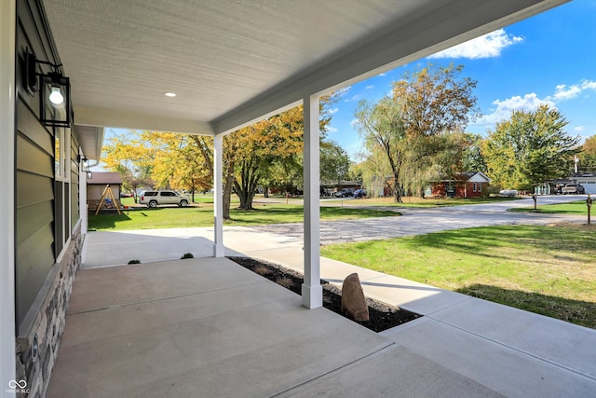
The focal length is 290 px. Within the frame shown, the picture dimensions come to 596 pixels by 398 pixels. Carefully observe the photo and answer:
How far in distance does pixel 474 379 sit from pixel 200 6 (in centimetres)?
331

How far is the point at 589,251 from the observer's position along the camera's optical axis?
6.12 m

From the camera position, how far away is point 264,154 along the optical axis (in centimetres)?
1311

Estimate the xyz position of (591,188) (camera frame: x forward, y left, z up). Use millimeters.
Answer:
(6941, -6919, 241)

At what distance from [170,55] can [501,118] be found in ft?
35.4

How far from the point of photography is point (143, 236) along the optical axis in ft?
29.0

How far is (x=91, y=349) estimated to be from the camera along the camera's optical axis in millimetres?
2545

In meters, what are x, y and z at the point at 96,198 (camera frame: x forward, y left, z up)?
(18.23, 12.47, 0.06)

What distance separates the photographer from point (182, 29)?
7.84ft

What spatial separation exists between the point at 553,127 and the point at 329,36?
349 inches

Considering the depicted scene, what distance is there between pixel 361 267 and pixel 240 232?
16.8ft

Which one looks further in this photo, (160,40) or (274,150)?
(274,150)

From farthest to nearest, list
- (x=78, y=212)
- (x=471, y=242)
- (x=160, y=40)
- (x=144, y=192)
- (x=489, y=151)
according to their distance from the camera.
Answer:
1. (x=144, y=192)
2. (x=489, y=151)
3. (x=471, y=242)
4. (x=78, y=212)
5. (x=160, y=40)

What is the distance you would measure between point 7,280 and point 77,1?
1.93 meters

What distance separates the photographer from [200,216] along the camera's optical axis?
14.6 metres

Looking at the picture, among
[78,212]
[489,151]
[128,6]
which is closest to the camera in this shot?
[128,6]

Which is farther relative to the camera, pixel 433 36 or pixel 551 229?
pixel 551 229

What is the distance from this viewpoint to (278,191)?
101ft

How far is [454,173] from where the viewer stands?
14289mm

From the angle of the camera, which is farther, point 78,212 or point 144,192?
point 144,192

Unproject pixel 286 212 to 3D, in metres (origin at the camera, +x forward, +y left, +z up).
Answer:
(17.09, 0.68, -0.76)

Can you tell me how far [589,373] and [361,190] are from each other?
59.1 feet

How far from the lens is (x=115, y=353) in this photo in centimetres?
248
